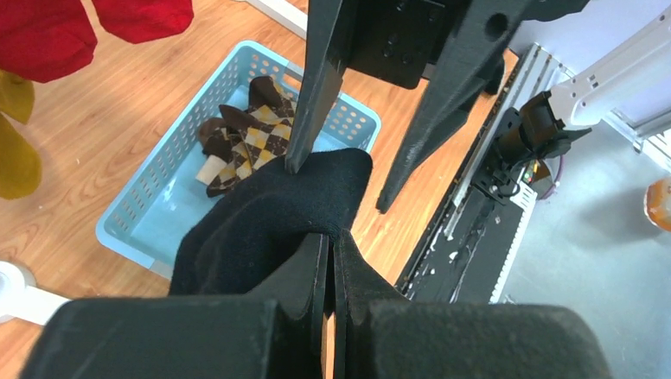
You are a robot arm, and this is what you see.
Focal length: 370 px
Find the depth of the spot at x=660, y=352. Measure in mm. A rough figure will do. Reply in plain English. Its depth is about 614 mm.
Now determine: the spot at x=590, y=287 or the spot at x=245, y=264, which is farther from the camera? Reply in plain English. Probably the spot at x=590, y=287.
For this image, determine the depth of the spot at x=203, y=111. Measure in mm. A rough figure will do. Reply in plain English. The depth is 457 mm.
How far is the spot at x=611, y=142 from where the picture was taken? Measure in mm. A rough figure will do. Reply in plain English. Its depth is about 765 mm.
Find the distance between the spot at x=629, y=43 and the camera. Measure in mm. A rough figure will do. Reply in plain English. The camera is 417 mm from the spot at x=629, y=43.
Kindly provide the distance between the spot at x=611, y=142 and the spot at x=660, y=352. Measure in mm. A rough figure will do. Reply in plain English. My estimate is 397 mm.
Tell me the distance from the viewpoint to the spot at x=311, y=102. Measure in mm. A rough figure will do. Reply in plain English. It's about 149 mm away.
What's the straight distance from the spot at x=311, y=102 over to the spot at x=203, y=111? Measure in mm. A rough figure will do. Reply in plain English. 349 mm or so.
